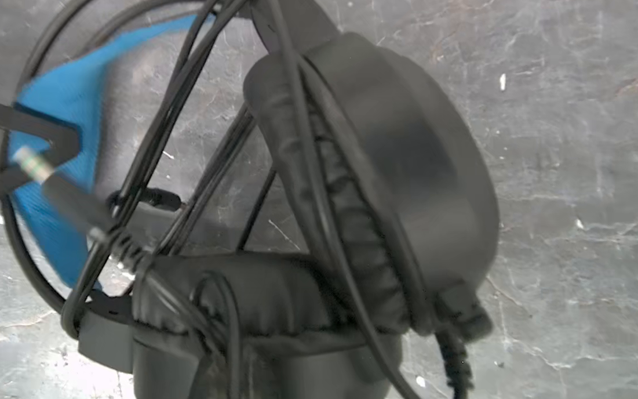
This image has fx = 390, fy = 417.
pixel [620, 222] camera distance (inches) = 10.0
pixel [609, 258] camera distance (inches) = 9.9
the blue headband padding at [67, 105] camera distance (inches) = 7.6
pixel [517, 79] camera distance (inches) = 9.9
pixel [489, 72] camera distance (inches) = 9.8
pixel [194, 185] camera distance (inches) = 9.1
